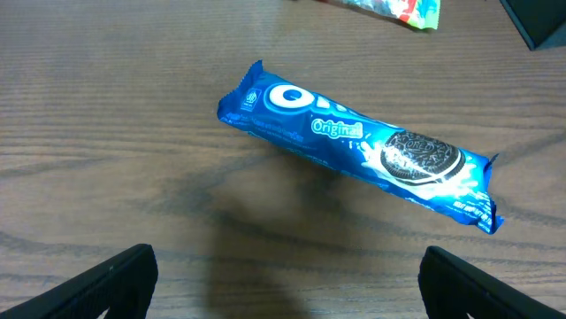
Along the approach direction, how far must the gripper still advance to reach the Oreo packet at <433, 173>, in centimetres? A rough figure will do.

8 cm.

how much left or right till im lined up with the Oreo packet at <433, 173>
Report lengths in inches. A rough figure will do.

Right 3 in.

